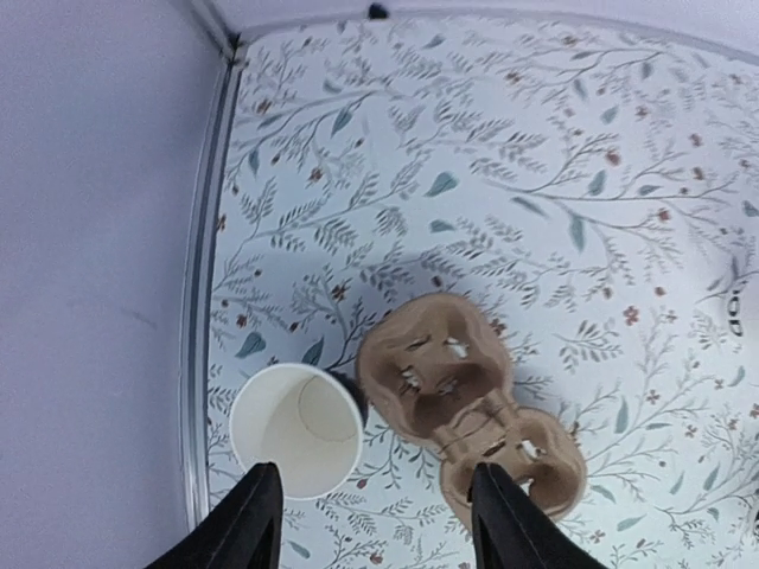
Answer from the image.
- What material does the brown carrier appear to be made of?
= Moulded paper pulp
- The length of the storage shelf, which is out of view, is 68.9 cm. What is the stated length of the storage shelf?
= 68.9 cm
- Please find the distance between the point at pixel (295, 429) and the gripper's fingertips. (in centimetres) Roughly is fine. Leave out the unit.
= 25
- The gripper must shift which way to line up with the pulp carrier at pixel (470, 409), left or right?
= right
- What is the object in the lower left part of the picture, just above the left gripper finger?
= It is an empty white cup.
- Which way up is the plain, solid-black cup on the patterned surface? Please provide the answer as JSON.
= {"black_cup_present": false, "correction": "The cup on the patterned surface is white, not black.", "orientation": "open end facing the camera"}
